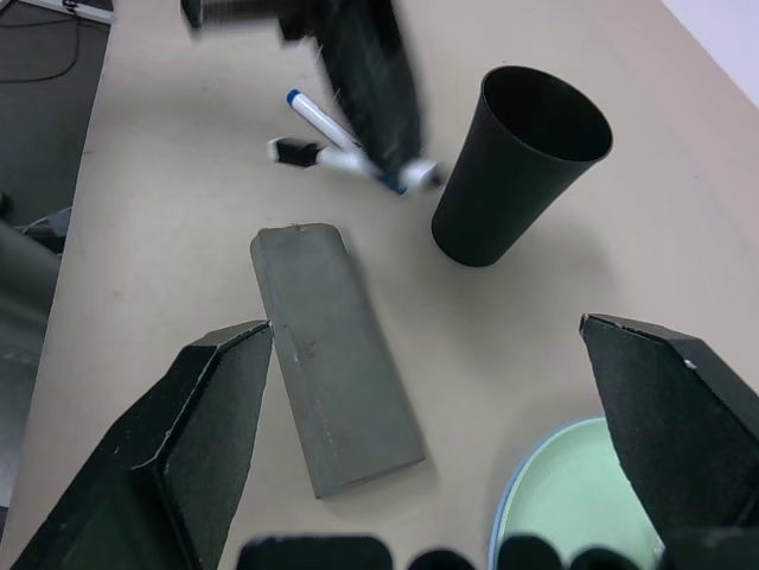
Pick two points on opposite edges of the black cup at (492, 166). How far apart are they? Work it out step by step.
Real span ≈ 12.1 cm
Edge pixels: (432, 224), (574, 88)
Span in the image = √((574 - 432)² + (224 - 88)²) = 197 px
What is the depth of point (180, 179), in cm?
31.3
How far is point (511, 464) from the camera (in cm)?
26.0
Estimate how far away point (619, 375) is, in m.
0.089
